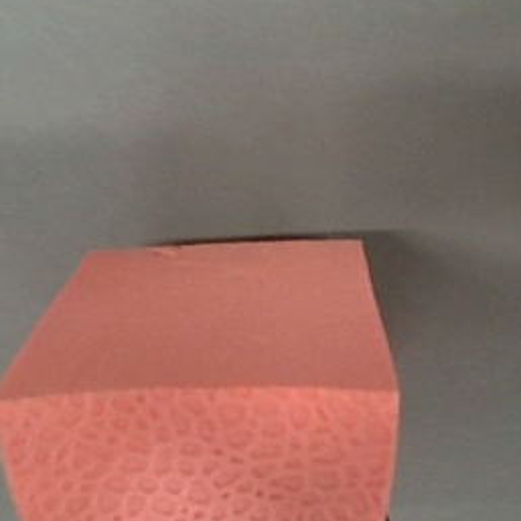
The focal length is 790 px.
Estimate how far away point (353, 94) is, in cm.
17.7
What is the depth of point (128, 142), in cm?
18.2
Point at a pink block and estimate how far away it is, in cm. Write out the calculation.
Location: (193, 414)
Endpoints: (5, 466), (392, 466)
Apparent size = 392 - 5 = 387 px
Actual size: about 5.7 cm
Distance from the camera = focal length * actual size / apparent size = 790 * 5.7 / 387 = 11.6 cm
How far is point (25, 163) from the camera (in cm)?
18.4
